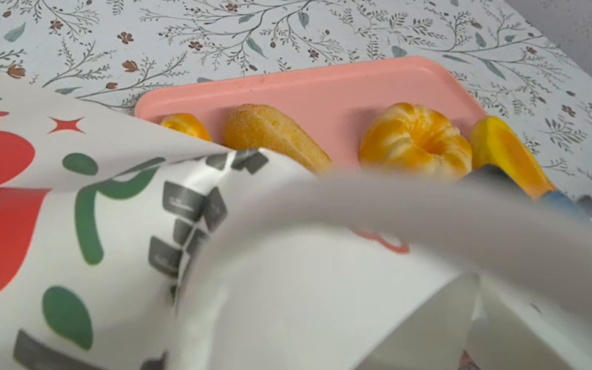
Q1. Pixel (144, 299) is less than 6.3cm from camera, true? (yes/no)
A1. no

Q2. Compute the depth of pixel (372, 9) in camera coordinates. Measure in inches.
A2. I'd say 26.2in.

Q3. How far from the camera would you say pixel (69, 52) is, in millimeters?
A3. Around 425mm.

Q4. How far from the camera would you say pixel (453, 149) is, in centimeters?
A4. 47.2cm from the camera.

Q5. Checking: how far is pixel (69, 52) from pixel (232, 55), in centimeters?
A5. Roughly 16.9cm in a straight line.

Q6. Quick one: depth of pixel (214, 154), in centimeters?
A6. I'd say 13.3cm.

